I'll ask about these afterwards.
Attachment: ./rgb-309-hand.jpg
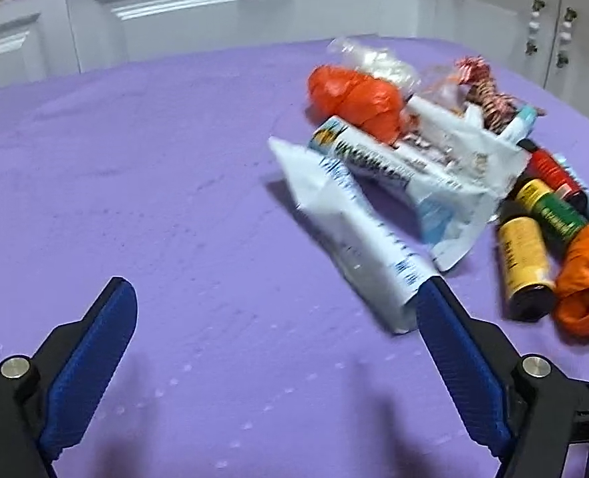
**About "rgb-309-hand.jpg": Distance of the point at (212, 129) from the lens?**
About 30.6 centimetres

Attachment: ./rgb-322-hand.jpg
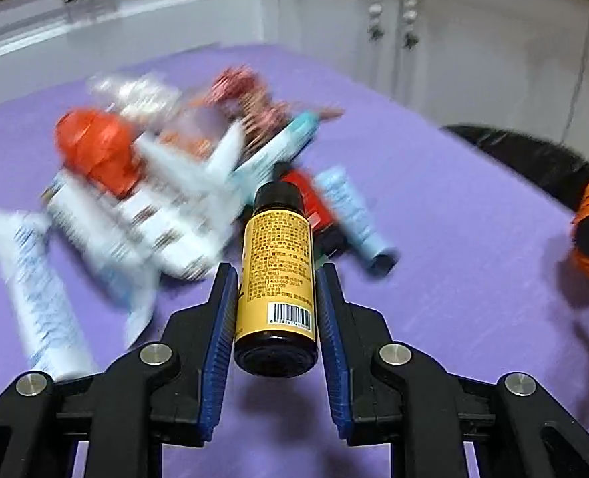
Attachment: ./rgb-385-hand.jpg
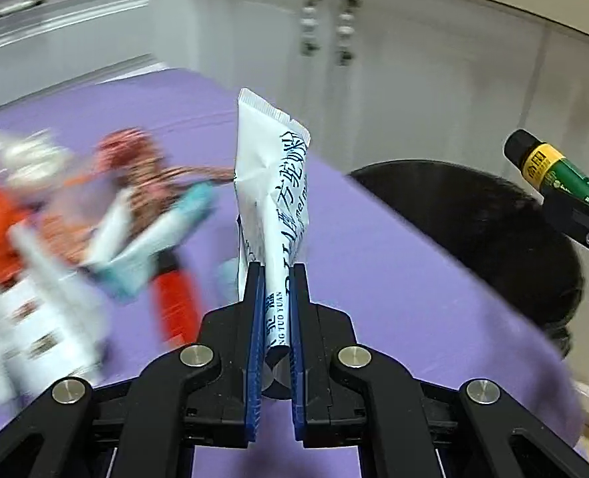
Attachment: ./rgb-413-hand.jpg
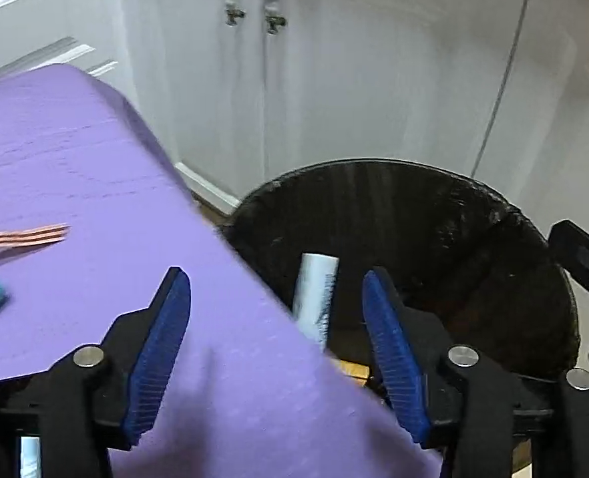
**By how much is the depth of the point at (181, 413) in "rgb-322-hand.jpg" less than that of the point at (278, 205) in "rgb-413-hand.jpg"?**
27.0 centimetres

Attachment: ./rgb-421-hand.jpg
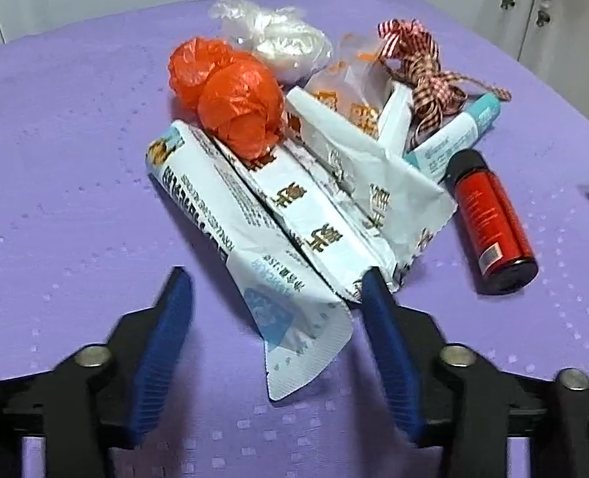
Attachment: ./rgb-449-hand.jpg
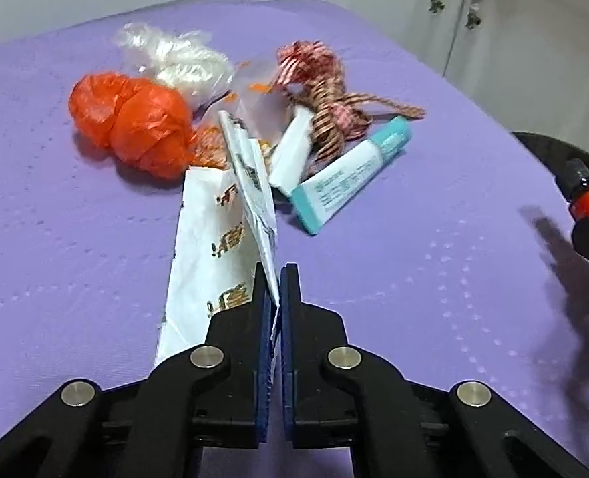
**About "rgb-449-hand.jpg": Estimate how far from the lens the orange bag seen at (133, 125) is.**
About 17.8 centimetres

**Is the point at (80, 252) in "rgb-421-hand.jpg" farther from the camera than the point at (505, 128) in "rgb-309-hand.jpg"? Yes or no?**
No

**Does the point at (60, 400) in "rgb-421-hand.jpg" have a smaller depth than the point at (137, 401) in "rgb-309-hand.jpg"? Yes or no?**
Yes

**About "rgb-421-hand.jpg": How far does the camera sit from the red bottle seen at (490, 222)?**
About 15.8 centimetres

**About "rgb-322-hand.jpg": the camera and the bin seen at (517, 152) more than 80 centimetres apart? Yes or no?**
No

